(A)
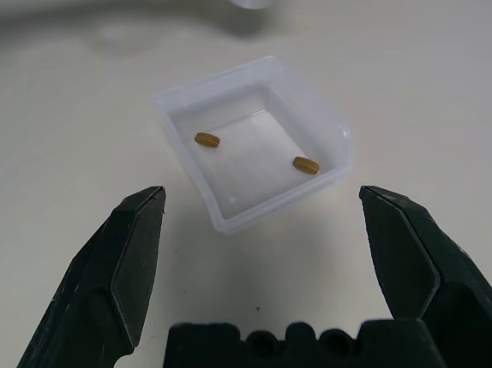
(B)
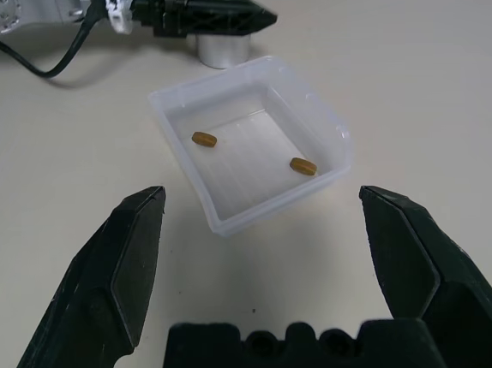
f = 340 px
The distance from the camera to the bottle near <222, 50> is 289 mm.
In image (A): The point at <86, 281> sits 75 mm from the camera.
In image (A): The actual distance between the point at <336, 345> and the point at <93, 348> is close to 52 mm.
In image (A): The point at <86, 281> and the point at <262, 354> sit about 42 mm from each other.
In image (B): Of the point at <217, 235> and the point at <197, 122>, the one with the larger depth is the point at <197, 122>.
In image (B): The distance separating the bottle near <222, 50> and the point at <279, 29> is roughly 93 mm.
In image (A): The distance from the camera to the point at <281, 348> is 62 mm.
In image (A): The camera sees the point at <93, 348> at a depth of 73 mm.
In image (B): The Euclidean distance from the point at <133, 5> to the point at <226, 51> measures 83 mm.
